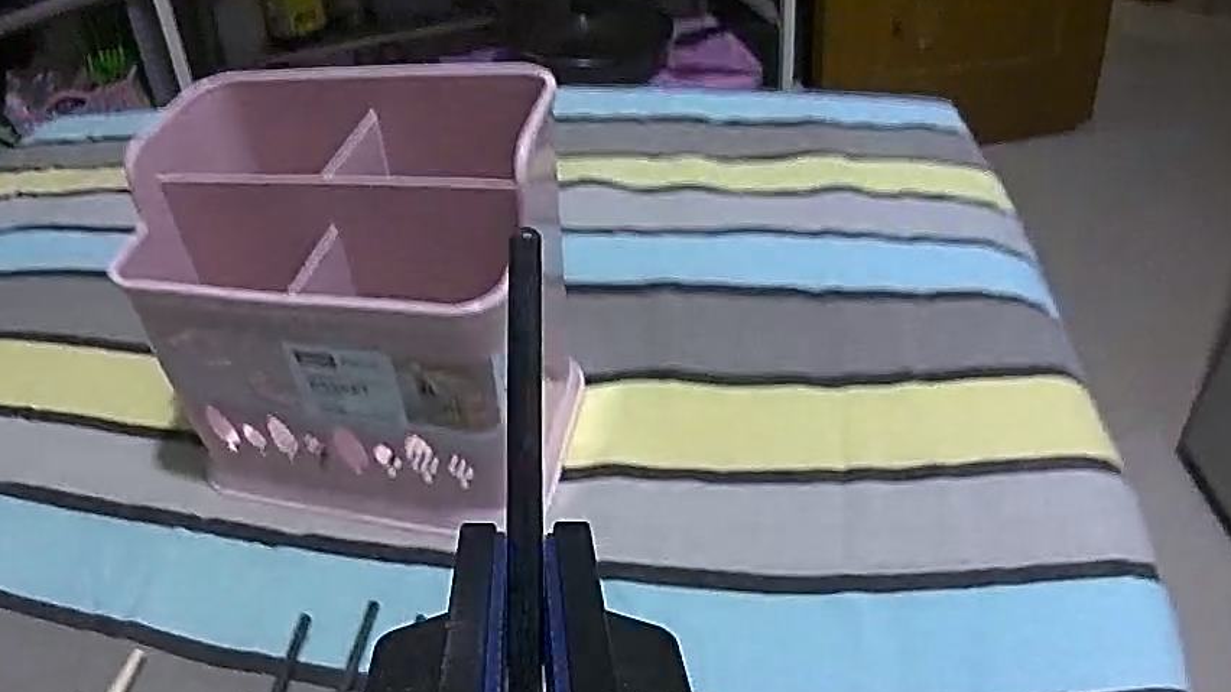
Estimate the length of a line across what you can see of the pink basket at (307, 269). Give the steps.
Real span ≈ 16.9 cm
Edges: (337, 70), (353, 511)
Apparent span = sqrt((353 - 337)^2 + (511 - 70)^2) = 441 px
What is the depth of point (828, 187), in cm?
47.5
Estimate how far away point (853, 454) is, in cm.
32.6
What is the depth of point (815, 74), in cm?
160.9
